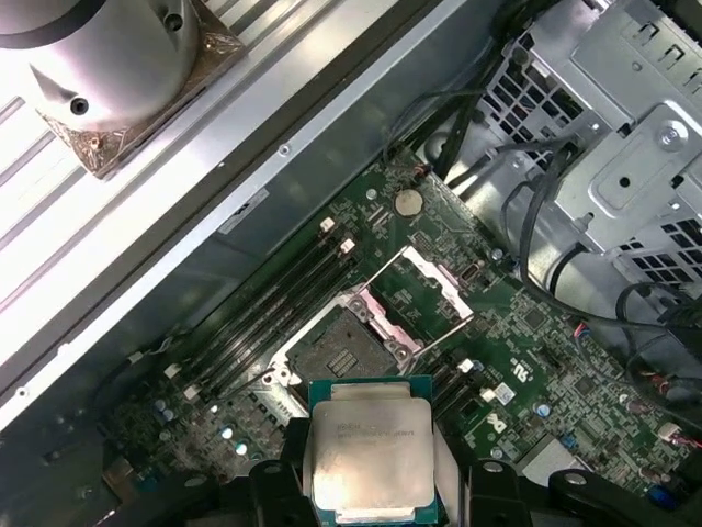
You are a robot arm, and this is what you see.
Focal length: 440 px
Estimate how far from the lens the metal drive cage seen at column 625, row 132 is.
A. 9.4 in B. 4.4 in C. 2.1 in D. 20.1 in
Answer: A.
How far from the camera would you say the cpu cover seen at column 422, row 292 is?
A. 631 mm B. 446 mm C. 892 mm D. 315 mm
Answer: D.
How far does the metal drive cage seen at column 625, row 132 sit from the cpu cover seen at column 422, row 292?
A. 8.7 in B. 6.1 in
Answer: B.
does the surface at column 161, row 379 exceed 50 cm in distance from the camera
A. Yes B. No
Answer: B.
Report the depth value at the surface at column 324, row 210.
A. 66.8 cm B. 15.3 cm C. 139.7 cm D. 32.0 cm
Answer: D.
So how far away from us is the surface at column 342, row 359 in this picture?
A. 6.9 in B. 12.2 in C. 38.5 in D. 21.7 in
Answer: B.
